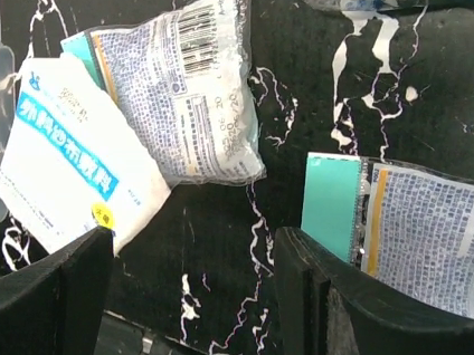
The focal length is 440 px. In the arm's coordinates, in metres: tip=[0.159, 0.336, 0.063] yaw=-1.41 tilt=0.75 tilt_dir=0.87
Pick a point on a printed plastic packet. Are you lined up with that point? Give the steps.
Printed plastic packet: pixel (77, 171)
Going straight down, the gripper lands at: (254, 193)
Offset right in the image ≈ -0.079 m
Offset up in the image ≈ 0.004 m
Image right, in the arm's axes = (cos(yaw), sin(yaw)) = (cos(-1.41), sin(-1.41)) = (0.160, -0.987)
Image up, in the arm's axes = (-sin(yaw), cos(yaw)) = (0.987, 0.160)
Move = offset right · image right + offset up · image up = -0.079 · (0.160, -0.987) + 0.004 · (0.987, 0.160) = (-0.009, 0.079) m
Goal = tip + move = (0.159, 0.336) + (-0.009, 0.079) = (0.150, 0.415) m
Distance to move = √((-0.009)² + 0.079²) = 0.080 m
Lined up (within 0.02 m)? 0.080 ≥ 0.02, so no
